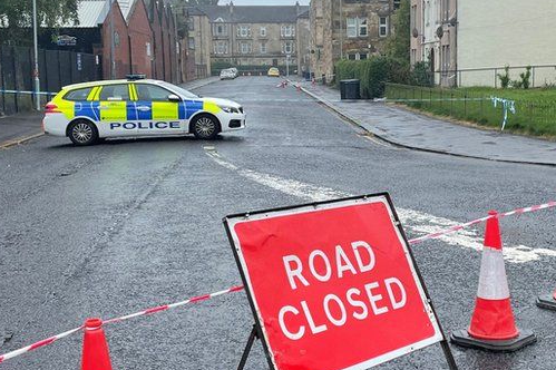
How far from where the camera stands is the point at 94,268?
8870 millimetres

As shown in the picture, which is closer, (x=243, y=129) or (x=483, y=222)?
(x=483, y=222)

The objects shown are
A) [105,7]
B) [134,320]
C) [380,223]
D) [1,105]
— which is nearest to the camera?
[380,223]

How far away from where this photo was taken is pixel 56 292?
7966 mm

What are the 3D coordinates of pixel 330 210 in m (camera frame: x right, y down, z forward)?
(0.28, 0.13, 4.92)

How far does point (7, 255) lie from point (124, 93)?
13.7 metres

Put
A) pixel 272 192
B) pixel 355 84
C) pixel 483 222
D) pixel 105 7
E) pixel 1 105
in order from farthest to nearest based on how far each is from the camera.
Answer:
pixel 105 7 > pixel 355 84 > pixel 1 105 > pixel 272 192 > pixel 483 222

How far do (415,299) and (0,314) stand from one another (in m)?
3.67

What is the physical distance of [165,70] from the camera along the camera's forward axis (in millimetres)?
81403

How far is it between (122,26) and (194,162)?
4489cm

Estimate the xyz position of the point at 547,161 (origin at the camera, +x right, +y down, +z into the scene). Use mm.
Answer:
(5365, -487, 18323)

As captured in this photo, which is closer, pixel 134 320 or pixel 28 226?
pixel 134 320

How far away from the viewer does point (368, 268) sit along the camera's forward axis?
16.3ft

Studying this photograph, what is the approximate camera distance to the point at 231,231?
14.6 feet

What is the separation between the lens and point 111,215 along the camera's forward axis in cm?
1196

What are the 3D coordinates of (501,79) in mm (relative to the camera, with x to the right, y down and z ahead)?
(10367, -4896, 42960)

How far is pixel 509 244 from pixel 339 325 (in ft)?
17.4

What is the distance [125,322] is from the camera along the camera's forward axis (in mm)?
6987

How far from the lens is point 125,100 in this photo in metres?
23.0

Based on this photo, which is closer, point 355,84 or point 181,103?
point 181,103

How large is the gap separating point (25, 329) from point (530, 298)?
389 cm

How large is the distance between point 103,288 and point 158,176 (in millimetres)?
8174

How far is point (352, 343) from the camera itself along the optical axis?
4.69 meters
